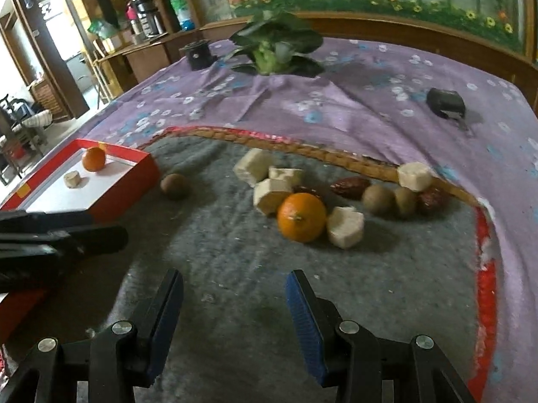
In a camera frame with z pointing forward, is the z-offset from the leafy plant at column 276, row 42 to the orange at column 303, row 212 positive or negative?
negative
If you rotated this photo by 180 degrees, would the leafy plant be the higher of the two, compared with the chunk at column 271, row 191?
no
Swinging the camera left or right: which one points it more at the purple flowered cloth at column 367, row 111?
right
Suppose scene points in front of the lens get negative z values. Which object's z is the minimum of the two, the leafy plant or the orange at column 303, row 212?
the leafy plant
